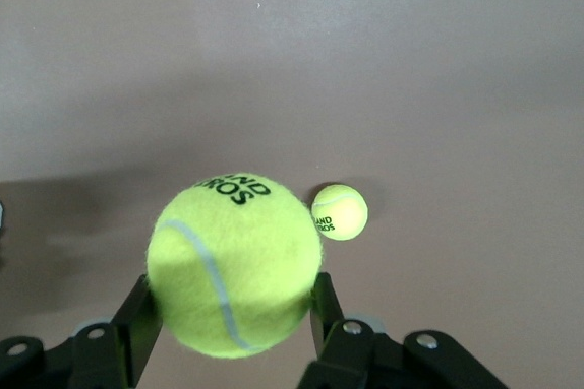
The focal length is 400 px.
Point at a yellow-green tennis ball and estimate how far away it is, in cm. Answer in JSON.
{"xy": [233, 267], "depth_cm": 12.6}
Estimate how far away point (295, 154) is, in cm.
49.8
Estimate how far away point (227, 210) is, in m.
0.14
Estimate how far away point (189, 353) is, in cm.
56.9
